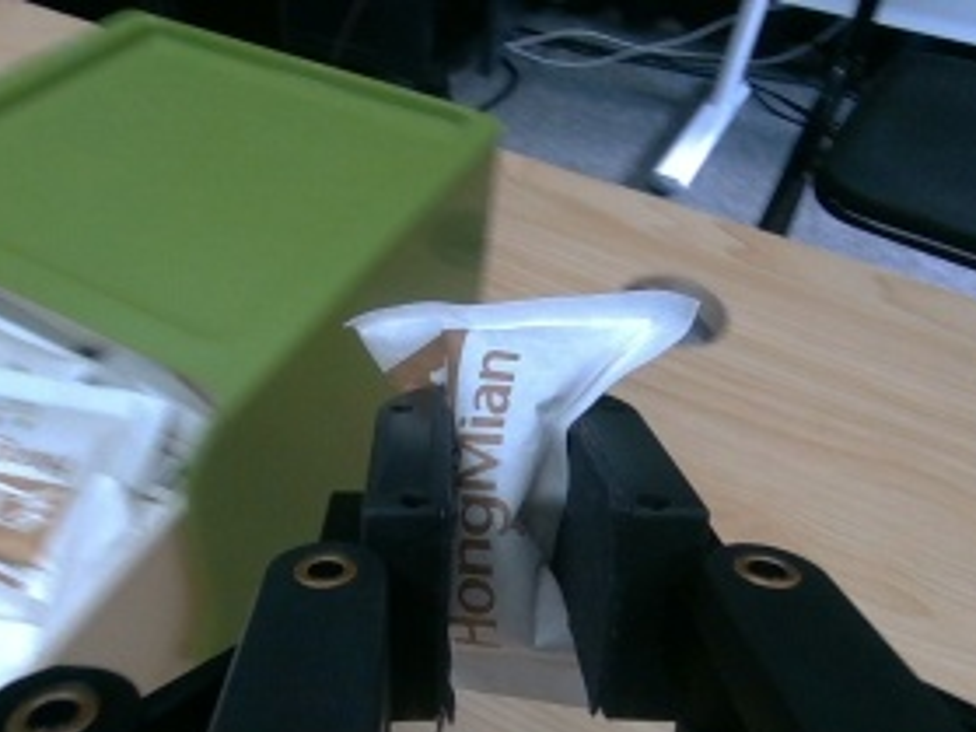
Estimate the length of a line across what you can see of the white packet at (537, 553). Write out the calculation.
Real size ≈ 5.4 cm
Edge pixels: (524, 301), (545, 700)
Size in pixels = √((545 − 524)² + (700 − 301)²) = 400 px
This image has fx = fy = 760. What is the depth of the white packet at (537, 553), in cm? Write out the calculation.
Distance from the camera = focal length × real size ÷ size in pixels = 760 × 5.4 ÷ 400 = 10.3 cm
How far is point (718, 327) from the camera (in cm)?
34.8
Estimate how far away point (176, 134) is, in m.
0.207
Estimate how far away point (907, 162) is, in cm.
76.6
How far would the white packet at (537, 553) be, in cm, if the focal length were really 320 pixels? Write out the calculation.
Distance from the camera = focal length × real size ÷ size in pixels = 320 × 5.4 ÷ 400 = 4.3 cm
